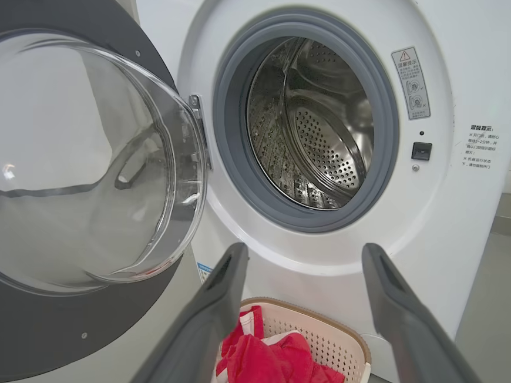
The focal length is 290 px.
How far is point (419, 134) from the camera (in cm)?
36.4
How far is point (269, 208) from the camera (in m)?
0.57
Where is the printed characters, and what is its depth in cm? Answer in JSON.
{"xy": [478, 147], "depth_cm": 31.9}
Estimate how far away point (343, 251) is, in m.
0.51
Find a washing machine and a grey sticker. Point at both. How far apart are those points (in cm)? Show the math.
Washing machine: at (467, 64), depth: about 29.4 cm
Grey sticker: at (410, 83), depth: about 34.5 cm
Difference across the image: about 4.1 cm
Depth difference = 34.5 - 29.4 = 5.1 cm
Distance = sqrt(difference across the image^2 + depth difference^2) = sqrt(4.1^2 + 5.1^2) = 6.5 cm
